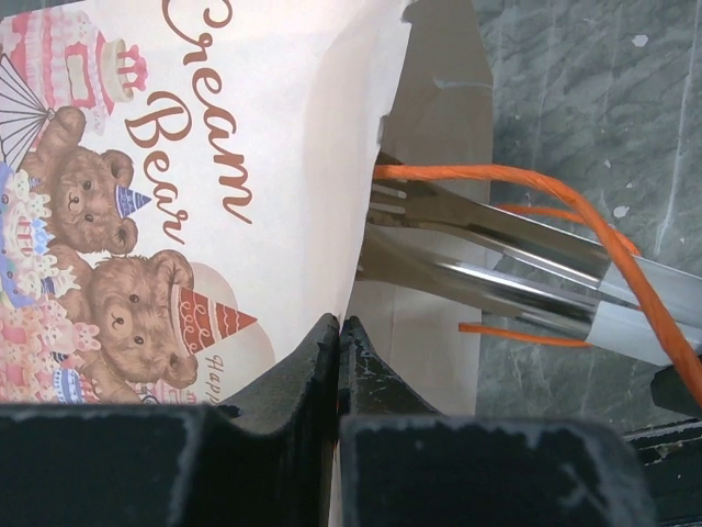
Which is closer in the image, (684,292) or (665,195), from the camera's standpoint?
(684,292)

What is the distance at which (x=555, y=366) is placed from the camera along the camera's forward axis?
29.1 cm

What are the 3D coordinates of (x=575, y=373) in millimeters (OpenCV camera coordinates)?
(139, 68, 289)

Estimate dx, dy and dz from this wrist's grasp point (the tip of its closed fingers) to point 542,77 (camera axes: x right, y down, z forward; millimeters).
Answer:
(114, -126, 122)

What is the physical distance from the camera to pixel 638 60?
26.0 cm

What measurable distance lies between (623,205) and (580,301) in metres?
0.141

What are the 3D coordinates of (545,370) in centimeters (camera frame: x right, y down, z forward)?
(12.2, 6.7, 29.2)

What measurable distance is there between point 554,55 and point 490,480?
11.54 inches

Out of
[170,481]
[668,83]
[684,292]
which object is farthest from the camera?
[668,83]

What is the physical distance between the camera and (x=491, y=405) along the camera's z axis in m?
0.302

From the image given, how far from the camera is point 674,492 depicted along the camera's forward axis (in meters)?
0.284

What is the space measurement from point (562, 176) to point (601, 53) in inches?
2.79

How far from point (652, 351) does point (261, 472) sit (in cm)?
15.4

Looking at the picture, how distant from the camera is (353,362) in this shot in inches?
3.96

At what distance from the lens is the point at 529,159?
278 millimetres

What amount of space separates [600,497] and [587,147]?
0.927 ft

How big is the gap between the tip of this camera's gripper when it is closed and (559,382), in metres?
0.203

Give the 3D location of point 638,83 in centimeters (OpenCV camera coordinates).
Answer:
(16.2, -10.1, 26.2)

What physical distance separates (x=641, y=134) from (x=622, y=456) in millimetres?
289

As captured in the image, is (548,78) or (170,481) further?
(548,78)

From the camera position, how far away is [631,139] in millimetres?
266

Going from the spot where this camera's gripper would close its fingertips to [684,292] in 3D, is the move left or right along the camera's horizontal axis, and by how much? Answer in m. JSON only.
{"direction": "right", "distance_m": 0.112}

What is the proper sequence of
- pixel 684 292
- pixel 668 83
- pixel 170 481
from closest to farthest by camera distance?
pixel 170 481 < pixel 684 292 < pixel 668 83

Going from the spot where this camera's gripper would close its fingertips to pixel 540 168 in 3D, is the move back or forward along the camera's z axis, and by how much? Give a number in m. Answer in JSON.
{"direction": "forward", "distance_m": 0.128}

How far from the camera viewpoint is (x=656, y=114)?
262 mm

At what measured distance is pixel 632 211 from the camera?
0.271 meters

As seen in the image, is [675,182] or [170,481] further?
[675,182]
